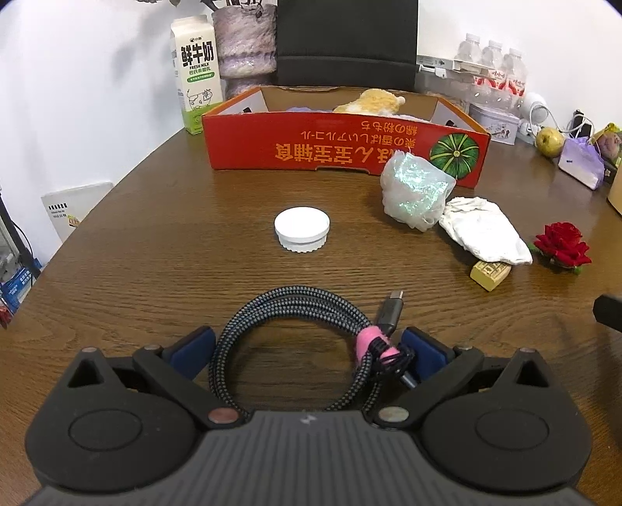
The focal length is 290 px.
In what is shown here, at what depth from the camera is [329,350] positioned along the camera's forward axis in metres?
0.151

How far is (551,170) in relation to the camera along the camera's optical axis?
1.245 feet

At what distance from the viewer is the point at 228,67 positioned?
42.2cm

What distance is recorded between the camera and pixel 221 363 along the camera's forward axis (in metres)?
0.130

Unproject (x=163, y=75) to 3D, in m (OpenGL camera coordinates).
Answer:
(-0.345, 0.438, -0.522)

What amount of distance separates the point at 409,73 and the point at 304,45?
0.192 metres

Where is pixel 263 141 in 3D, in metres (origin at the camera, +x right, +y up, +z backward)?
(-0.050, 0.129, -0.296)

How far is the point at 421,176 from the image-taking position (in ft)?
0.653

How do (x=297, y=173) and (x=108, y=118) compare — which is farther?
(x=108, y=118)

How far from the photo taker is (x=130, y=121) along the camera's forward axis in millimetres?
594

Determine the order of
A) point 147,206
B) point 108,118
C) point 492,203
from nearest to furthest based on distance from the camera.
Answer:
point 492,203 < point 147,206 < point 108,118

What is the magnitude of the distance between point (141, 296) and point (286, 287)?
0.359 ft

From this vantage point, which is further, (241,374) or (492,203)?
(492,203)

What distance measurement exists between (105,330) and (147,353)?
0.360 feet

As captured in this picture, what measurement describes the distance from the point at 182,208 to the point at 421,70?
0.469 metres

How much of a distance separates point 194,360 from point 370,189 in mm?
231

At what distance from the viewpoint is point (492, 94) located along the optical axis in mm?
468

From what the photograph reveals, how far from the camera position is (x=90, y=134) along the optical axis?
1.981 ft

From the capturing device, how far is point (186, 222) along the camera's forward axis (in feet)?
0.816

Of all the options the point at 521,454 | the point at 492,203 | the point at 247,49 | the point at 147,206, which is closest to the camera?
the point at 521,454

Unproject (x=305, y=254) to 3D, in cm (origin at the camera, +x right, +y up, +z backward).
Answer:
(-0.3, 0.4, -21.1)

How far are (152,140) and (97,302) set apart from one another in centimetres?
62.5

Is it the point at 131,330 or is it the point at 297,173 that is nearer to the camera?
the point at 131,330
